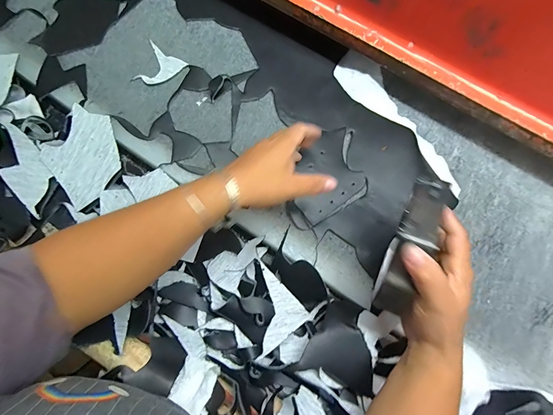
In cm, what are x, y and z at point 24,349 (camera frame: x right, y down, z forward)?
(-18.8, 10.6, 22.8)

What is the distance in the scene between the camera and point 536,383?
41.4 cm

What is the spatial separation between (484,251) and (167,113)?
474 mm

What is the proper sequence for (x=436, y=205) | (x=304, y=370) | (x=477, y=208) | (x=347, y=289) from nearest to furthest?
(x=436, y=205) < (x=304, y=370) < (x=347, y=289) < (x=477, y=208)

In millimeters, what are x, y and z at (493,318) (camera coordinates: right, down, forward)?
(273, 141, 431)

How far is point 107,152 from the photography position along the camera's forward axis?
437 mm

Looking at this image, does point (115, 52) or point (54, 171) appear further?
point (115, 52)

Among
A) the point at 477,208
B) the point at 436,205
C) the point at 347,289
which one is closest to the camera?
the point at 436,205

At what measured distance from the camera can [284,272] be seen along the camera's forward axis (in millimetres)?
426

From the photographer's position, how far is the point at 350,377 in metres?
0.40

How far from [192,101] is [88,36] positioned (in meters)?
0.19

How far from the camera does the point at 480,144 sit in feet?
1.61

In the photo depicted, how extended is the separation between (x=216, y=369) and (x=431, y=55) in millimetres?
466

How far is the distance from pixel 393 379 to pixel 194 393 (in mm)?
213

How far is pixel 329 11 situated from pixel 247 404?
509 mm

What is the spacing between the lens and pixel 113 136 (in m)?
0.44

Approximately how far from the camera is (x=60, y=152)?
427mm

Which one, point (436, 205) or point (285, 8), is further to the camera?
point (285, 8)

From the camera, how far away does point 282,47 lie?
1.669 ft

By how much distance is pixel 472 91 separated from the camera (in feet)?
1.41

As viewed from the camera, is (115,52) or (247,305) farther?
(115,52)

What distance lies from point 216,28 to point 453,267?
1.522 ft

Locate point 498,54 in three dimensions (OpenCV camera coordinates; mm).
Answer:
(249, -172, 384)
